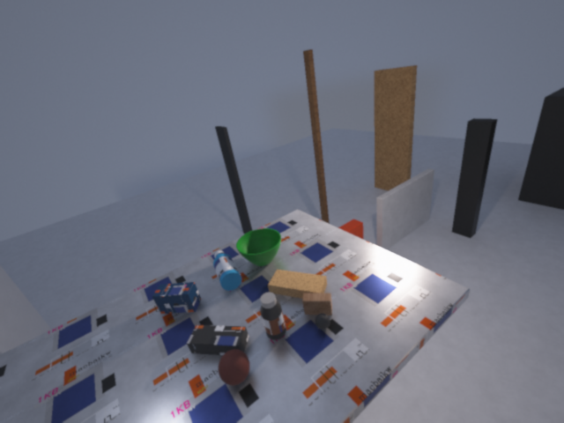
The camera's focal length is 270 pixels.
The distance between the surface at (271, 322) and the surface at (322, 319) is 10 centimetres.
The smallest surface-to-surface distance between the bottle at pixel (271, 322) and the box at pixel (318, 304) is 5 centimetres.
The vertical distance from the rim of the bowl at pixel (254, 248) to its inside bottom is 7 centimetres.
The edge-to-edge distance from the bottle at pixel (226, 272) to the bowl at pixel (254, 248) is 3 centimetres.
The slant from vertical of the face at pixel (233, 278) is 0°.
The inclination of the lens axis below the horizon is 27°.
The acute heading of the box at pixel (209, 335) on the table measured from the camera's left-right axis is 10°.
